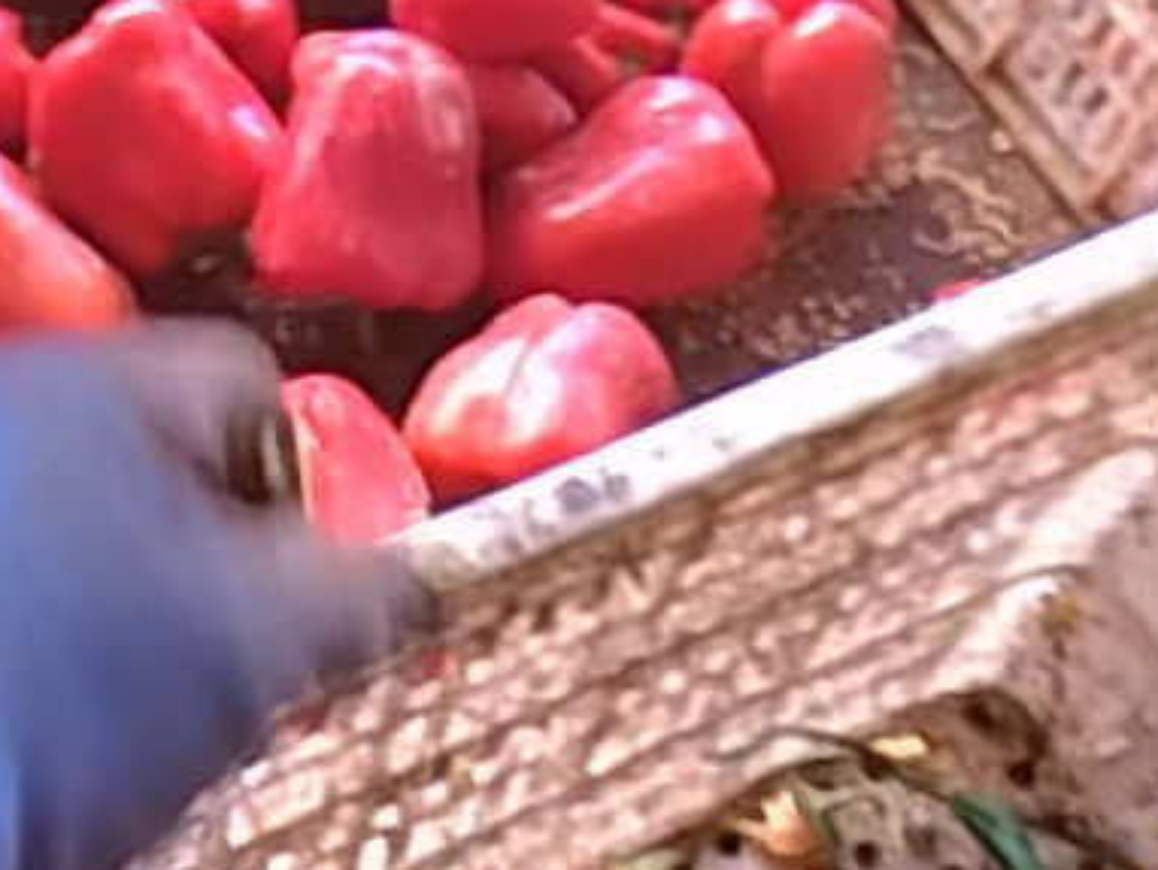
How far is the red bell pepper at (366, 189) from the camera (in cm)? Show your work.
Edges: (366, 29), (368, 311)
Physical size: about 10.2 cm
Size in pixels = sqrt((368 - 366)^2 + (311 - 29)^2) = 282 px
Focal length: about 2160 px
Distance = focal length * physical size / size in pixels = 2160 * 10.2 / 282 = 78.1 cm
